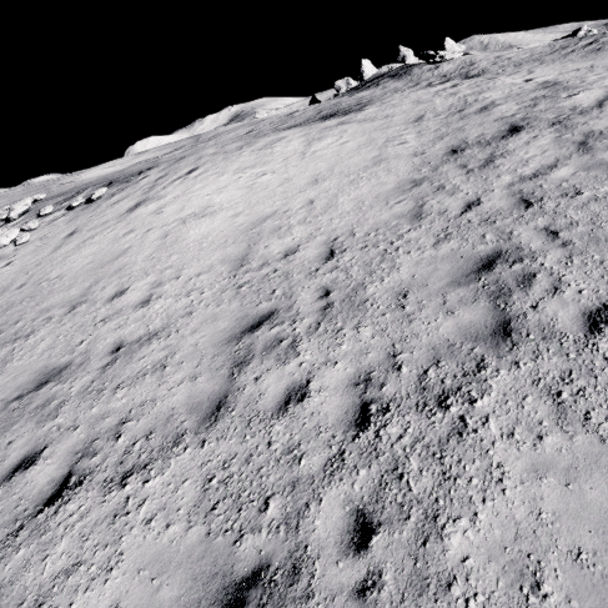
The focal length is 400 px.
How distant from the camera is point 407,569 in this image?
11.7 ft

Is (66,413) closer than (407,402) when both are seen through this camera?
No

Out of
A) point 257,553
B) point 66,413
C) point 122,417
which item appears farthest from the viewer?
point 66,413

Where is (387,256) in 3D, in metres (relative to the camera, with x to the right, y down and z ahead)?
(1.64, -0.94, 7.72)

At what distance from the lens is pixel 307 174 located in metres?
12.4

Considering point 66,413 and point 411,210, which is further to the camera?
point 411,210

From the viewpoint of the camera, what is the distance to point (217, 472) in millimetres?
4982

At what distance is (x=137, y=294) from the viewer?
9.18 meters

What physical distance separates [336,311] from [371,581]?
3967mm

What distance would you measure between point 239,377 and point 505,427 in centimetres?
369

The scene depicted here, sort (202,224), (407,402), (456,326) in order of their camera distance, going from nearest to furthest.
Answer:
(407,402), (456,326), (202,224)

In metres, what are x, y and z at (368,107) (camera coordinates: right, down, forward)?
(3.23, -9.75, 19.31)

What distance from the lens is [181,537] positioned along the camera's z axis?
4471 mm

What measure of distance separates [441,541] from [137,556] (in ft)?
10.4

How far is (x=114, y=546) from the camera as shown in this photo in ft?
15.2

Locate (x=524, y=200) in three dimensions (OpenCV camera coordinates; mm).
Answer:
(4578, -2157, 8033)

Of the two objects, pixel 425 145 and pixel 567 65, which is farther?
pixel 567 65

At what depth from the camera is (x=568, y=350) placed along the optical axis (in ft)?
15.8

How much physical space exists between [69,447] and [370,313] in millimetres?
4942

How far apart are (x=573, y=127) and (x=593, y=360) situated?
364 inches

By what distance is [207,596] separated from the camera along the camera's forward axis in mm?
3925

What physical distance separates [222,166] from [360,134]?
519 cm

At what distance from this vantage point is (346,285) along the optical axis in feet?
24.1
